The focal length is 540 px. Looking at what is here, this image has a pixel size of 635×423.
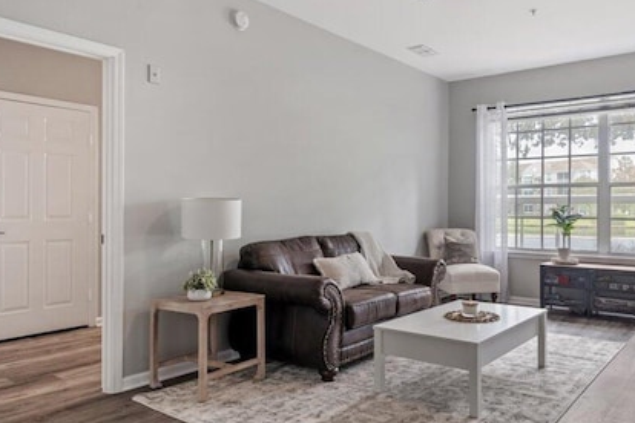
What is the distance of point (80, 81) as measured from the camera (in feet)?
17.5

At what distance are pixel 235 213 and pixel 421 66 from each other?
11.6 ft

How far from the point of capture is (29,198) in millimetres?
5063

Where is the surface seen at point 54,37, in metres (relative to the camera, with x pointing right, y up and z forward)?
(-1.49, 1.00, 3.23)

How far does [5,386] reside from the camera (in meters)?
3.68

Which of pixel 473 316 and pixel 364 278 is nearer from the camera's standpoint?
pixel 473 316

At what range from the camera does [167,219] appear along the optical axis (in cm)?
380

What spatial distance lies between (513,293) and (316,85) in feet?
11.2

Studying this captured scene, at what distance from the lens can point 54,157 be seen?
5213mm

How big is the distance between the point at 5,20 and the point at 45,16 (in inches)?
8.8

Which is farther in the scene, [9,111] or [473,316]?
[9,111]

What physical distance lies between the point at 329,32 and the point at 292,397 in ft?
10.9

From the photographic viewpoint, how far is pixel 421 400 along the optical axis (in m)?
3.15

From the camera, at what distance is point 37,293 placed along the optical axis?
16.7ft

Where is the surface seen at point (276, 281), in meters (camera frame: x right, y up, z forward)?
(-0.27, -0.47, 3.72)

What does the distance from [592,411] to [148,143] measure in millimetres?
3196

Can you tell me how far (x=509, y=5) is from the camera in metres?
4.15

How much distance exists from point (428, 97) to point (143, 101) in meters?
3.86

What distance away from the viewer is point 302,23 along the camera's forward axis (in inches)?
188

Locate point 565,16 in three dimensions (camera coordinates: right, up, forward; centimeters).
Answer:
(210, 166, 434)

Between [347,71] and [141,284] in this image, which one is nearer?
[141,284]

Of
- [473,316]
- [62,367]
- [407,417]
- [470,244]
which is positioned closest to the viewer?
[407,417]

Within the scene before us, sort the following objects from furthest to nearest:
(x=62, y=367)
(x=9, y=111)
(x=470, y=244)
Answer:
(x=470, y=244) → (x=9, y=111) → (x=62, y=367)
